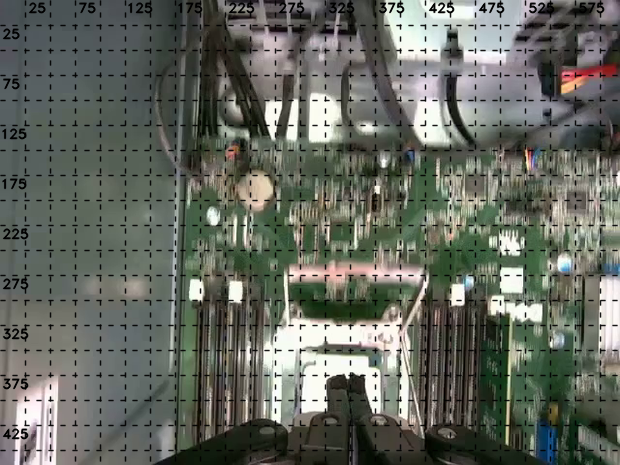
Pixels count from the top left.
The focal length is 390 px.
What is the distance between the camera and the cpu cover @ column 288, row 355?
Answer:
8.4 inches
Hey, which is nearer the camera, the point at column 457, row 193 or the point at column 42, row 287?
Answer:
The point at column 42, row 287
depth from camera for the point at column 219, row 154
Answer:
8.5 inches
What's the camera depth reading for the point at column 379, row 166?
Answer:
8.5 inches
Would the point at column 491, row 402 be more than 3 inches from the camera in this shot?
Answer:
Yes
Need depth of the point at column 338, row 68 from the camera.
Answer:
9.0 inches
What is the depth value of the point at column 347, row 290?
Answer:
8.5 inches
